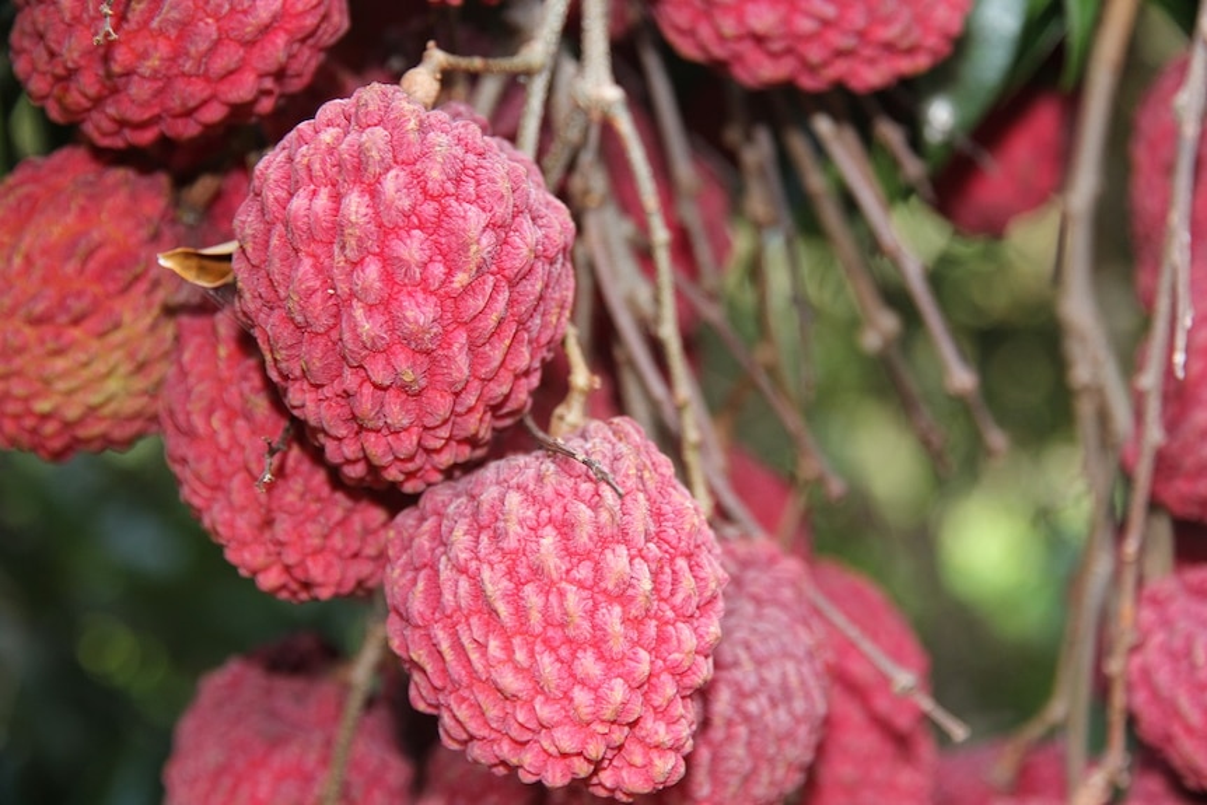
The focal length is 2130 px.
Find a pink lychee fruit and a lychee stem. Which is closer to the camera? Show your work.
Pink lychee fruit: pixel (402, 283), depth: about 17.4 cm
Lychee stem: pixel (889, 668), depth: about 21.2 cm
Comparison: 17.4 < 21.2
Answer: pink lychee fruit
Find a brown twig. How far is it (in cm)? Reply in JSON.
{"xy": [906, 265], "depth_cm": 23.3}
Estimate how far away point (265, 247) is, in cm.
17.8
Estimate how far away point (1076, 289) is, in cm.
24.5
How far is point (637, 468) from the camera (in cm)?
18.3
